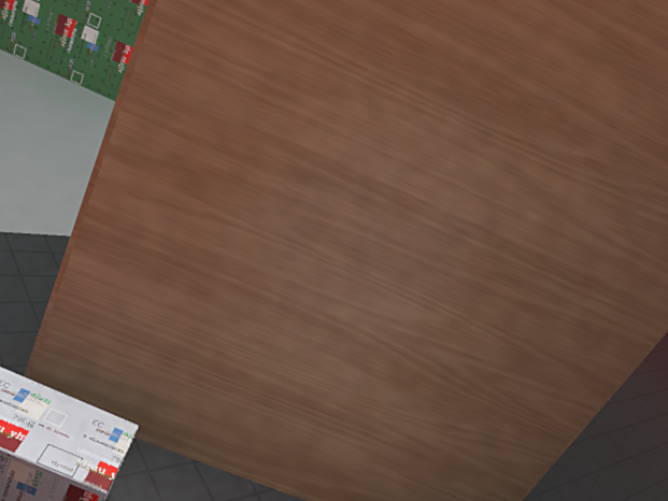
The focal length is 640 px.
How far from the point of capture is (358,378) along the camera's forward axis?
508mm

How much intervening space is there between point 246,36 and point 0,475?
0.314 meters

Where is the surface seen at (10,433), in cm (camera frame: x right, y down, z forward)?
(-20.4, 11.6, 39.4)

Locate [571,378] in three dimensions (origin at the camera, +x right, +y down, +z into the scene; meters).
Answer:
(0.183, 0.099, 0.509)

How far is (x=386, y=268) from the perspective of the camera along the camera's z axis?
1.521 ft

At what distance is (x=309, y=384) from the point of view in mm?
510

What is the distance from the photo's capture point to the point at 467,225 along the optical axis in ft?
1.474

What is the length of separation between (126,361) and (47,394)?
0.074m

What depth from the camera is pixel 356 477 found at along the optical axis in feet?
1.819

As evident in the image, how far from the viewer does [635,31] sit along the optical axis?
1.290 feet

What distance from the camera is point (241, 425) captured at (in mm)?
528

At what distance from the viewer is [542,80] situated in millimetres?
405

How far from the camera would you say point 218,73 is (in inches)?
15.74

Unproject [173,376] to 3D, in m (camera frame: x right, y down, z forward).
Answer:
(-0.128, 0.101, 0.506)
